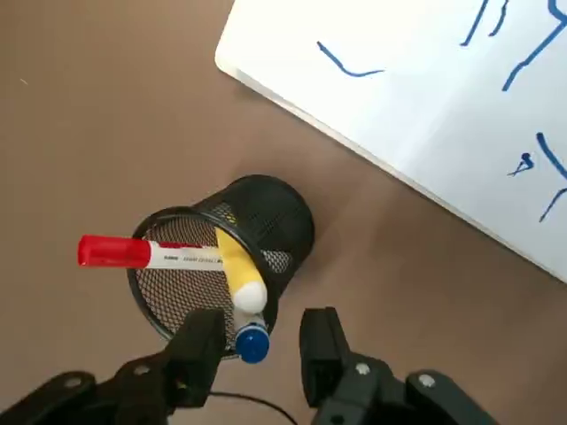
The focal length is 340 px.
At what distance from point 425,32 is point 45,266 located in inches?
16.14

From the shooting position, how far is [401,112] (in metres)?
0.208

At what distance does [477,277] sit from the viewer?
8.93 inches

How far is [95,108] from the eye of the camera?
0.280 meters

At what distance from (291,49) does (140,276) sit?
0.550 ft

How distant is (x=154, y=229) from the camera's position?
18.5cm

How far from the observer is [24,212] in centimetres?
34.8

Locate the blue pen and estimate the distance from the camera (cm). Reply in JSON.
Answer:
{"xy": [252, 343], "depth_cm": 14.6}

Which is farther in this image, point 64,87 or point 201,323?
point 64,87

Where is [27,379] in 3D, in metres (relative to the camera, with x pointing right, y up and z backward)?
(-0.341, -0.215, -0.448)

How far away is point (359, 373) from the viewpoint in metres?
0.098

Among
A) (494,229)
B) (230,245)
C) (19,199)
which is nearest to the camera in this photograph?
(230,245)

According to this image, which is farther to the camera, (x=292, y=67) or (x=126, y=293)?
(x=126, y=293)

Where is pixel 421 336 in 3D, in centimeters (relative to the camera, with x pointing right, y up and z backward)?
(10.0, -9.0, -25.3)

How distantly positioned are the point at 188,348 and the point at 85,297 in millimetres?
312

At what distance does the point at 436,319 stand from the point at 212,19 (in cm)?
26.0

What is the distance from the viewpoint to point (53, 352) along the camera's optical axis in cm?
41.1

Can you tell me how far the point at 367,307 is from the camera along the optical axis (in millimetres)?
260

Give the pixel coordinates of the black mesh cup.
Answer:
(273, 215)
